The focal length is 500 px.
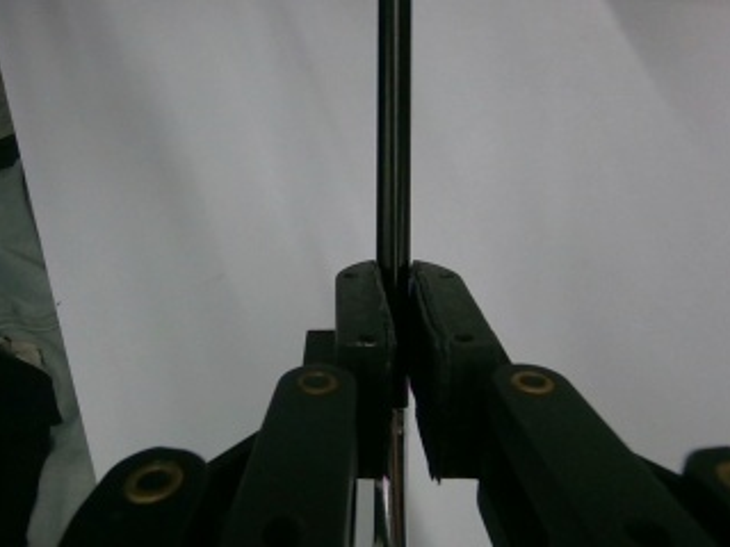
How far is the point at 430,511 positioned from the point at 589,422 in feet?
0.471

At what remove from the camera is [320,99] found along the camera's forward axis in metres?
0.225

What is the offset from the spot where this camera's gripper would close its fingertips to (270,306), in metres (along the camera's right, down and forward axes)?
(-0.045, 0.007, 0.094)

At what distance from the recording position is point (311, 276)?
8.19 inches

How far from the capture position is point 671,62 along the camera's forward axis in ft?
0.727

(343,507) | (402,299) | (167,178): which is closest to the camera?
(343,507)

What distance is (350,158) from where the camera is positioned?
0.218 m

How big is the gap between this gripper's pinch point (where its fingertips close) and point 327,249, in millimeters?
101

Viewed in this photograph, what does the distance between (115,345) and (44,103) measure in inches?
4.87

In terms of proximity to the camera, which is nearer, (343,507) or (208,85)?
(343,507)

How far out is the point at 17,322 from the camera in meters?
0.262

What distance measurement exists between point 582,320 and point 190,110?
7.63 inches

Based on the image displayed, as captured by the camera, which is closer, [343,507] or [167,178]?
[343,507]

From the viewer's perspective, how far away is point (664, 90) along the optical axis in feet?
0.718

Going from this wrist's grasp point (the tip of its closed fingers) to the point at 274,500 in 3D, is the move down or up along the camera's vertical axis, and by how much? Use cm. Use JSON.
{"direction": "down", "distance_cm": 1.7}

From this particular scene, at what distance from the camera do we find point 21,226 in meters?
0.263

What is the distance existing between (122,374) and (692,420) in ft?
0.743

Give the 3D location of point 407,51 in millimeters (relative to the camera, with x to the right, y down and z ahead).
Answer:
(7, -38, 85)

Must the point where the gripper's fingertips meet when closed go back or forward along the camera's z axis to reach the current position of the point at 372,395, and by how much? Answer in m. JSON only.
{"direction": "back", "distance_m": 0.038}

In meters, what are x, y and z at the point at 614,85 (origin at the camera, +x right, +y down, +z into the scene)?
(0.110, -0.083, 0.220)

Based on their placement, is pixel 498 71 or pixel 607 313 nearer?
pixel 607 313

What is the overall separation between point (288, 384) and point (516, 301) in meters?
0.151

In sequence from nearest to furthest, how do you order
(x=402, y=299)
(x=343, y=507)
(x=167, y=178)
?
(x=343, y=507), (x=402, y=299), (x=167, y=178)

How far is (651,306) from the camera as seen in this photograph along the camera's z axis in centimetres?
20.0

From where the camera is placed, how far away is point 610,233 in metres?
0.206

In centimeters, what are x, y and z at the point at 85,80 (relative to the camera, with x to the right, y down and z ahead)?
(-13.4, -9.3, 23.2)

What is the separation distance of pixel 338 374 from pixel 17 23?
10.95 inches
